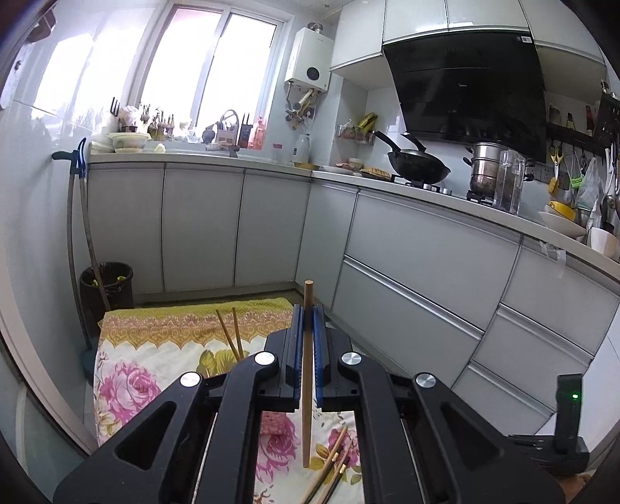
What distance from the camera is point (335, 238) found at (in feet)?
3.881

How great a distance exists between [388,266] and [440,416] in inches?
36.30

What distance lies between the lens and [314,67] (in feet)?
4.630

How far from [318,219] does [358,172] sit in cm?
54.2

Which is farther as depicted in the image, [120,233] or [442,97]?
[442,97]

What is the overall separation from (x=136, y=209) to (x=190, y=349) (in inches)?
29.82

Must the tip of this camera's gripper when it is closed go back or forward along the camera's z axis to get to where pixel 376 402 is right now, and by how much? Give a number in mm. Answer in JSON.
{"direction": "back", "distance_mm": 73}

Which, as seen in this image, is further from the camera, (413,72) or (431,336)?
(413,72)

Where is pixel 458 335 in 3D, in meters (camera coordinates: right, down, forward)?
(0.502, 0.279, 0.666)

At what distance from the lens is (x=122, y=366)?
1.170 feet

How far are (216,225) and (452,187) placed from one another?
4.216 ft

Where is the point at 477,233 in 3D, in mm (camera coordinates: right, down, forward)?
(522, -62, 615)

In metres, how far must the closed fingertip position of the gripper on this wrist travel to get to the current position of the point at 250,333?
0.540

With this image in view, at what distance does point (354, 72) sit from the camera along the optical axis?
4.252 ft

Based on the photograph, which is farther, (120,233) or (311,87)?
(311,87)

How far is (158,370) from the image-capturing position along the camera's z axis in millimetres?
396

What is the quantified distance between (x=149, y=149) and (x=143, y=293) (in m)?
0.794

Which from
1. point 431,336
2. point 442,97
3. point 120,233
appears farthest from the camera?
point 442,97

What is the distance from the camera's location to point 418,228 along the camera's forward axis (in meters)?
0.803

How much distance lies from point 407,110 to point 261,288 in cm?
140.5

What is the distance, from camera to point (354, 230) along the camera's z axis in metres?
1.073

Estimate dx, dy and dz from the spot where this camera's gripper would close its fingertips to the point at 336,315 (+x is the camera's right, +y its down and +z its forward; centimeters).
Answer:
(13.7, 28.3, 107.4)

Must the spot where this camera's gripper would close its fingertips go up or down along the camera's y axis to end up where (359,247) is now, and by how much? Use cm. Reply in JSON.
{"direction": "up", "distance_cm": 6.3}

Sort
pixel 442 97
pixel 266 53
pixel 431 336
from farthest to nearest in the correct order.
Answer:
1. pixel 266 53
2. pixel 442 97
3. pixel 431 336

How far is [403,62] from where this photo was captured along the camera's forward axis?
37.06 inches

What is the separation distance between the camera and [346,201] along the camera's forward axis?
110.8cm

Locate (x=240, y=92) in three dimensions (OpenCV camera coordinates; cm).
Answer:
(-53.7, -124.2, 148.7)
